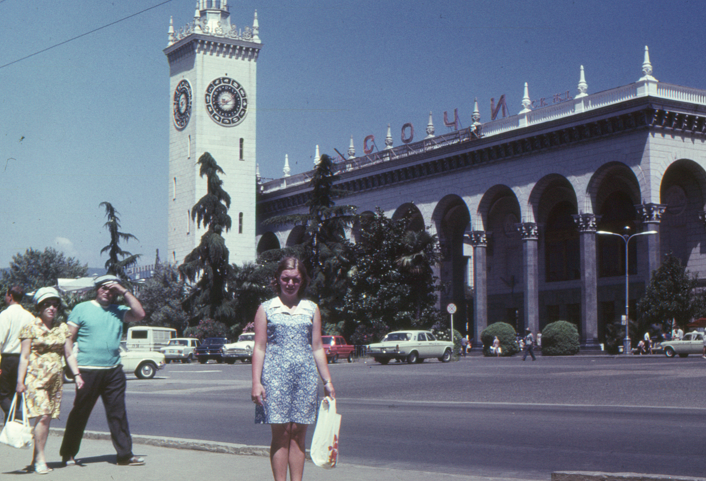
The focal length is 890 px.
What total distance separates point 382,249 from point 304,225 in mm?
6709

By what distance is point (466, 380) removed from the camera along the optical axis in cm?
2551

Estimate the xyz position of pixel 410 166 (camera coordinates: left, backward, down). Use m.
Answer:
(-4.17, -64.20, -5.34)

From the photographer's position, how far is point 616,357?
42687mm

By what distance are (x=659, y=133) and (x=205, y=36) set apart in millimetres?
40613

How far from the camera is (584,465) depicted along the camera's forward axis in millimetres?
9013

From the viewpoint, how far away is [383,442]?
11.1 meters

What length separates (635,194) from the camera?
2176 inches

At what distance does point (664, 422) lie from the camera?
42.7 feet

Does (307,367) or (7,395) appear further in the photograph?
(7,395)

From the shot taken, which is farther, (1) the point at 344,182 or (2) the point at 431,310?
(1) the point at 344,182

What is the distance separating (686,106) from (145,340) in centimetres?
3444

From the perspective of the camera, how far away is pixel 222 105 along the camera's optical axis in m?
75.8

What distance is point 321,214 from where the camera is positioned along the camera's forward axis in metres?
55.4

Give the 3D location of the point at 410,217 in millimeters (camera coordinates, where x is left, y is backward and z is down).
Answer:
(-4216, -65324, -1704)

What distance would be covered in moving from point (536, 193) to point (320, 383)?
32.9 meters

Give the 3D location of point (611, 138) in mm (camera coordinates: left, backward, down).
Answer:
(-14667, -50290, -5771)

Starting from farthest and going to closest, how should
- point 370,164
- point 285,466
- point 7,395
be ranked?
point 370,164 > point 7,395 > point 285,466

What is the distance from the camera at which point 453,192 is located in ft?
200

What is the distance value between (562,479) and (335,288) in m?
47.6

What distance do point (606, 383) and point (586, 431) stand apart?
10876mm

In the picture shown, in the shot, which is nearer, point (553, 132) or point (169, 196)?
point (553, 132)

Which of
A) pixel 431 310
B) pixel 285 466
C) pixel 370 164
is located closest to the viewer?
pixel 285 466
